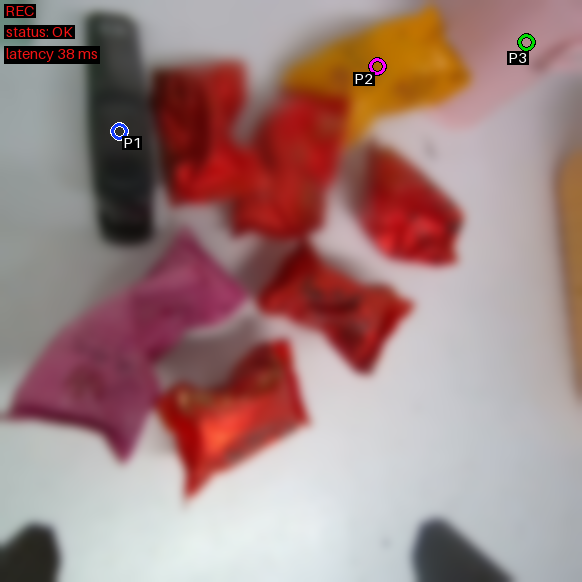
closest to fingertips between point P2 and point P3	point P2
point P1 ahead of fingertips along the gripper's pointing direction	5 in
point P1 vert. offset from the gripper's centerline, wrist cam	up 3 in
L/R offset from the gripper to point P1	left 2 in
